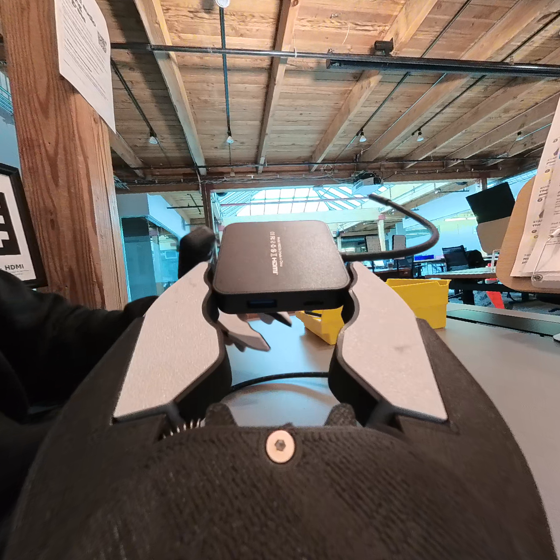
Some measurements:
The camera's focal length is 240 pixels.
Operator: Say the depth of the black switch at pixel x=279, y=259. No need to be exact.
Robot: 0.12 metres
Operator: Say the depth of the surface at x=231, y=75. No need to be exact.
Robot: 3.07 metres
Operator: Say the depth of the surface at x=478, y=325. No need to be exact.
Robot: 0.51 metres
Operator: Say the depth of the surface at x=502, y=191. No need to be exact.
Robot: 1.57 metres
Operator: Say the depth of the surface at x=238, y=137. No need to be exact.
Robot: 4.44 metres
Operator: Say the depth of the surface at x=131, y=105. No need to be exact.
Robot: 3.43 metres
